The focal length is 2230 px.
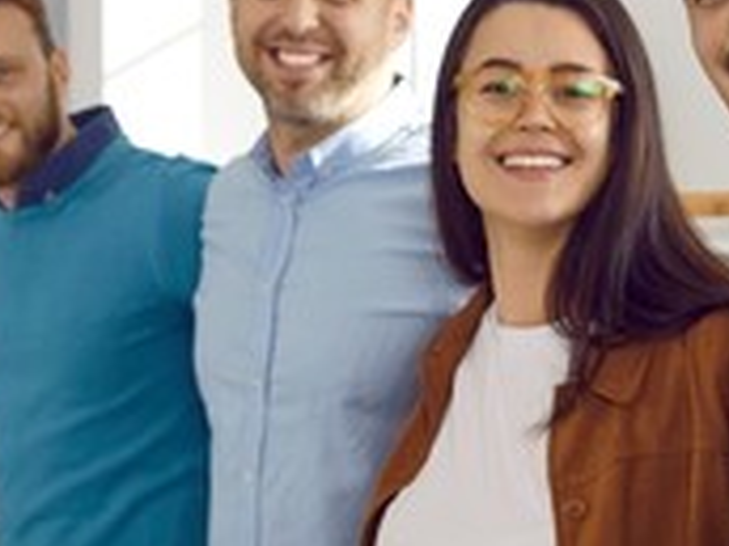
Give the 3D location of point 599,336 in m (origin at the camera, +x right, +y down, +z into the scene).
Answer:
(0.15, 0.04, 1.45)

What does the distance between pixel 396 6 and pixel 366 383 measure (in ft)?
1.13

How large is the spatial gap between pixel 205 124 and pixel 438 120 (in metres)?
2.43

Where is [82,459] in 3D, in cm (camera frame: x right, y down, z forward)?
(-24, 16, 190)

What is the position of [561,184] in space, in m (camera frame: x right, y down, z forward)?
(0.13, -0.06, 1.48)

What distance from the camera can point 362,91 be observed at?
1.81 metres

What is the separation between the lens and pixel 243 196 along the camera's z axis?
5.98 ft

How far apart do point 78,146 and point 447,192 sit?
0.50 meters

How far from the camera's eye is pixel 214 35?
3.98m

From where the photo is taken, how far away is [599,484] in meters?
1.39

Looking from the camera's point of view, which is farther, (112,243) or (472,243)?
(112,243)

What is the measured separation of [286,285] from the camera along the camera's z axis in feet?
5.66

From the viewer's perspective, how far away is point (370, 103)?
5.97 feet

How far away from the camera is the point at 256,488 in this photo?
67.2 inches

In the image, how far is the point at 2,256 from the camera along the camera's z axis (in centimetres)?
201

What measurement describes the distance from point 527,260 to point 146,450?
0.51 m

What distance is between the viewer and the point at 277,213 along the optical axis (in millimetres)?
1766

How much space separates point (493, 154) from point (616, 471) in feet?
0.79

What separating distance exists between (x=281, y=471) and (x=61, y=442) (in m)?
0.29
